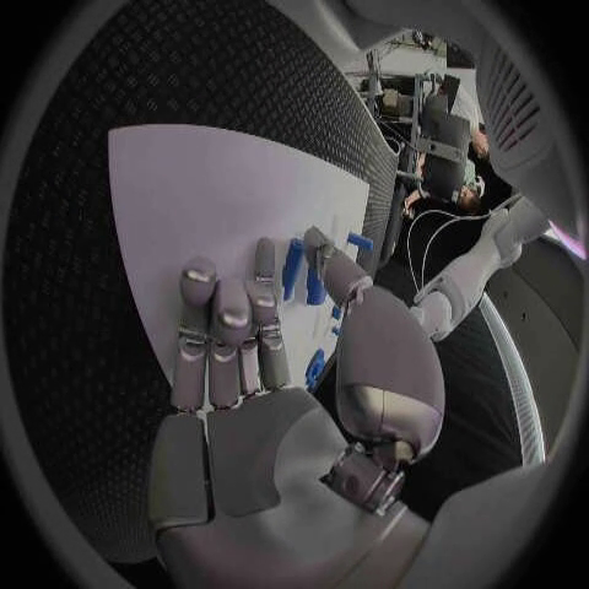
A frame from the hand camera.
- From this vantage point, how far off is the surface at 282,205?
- Estimated at 0.14 m.
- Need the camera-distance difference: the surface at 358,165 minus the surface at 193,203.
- 0.16 m behind.
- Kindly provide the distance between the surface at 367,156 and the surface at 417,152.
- ~1.06 m
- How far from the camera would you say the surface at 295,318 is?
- It's about 0.22 m away.
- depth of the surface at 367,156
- Approximately 0.26 m.
